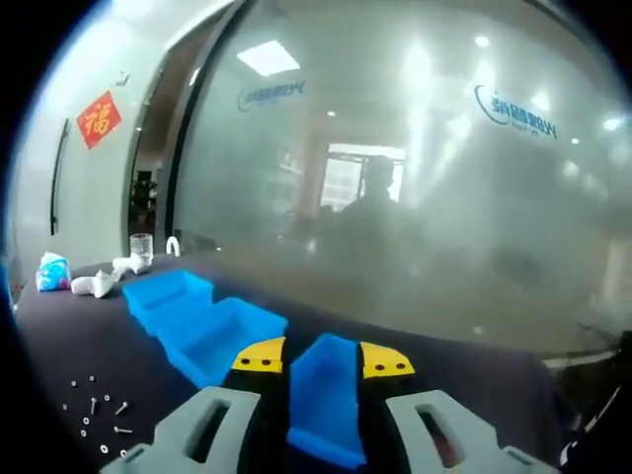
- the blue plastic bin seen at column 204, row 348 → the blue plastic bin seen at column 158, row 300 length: 168 mm
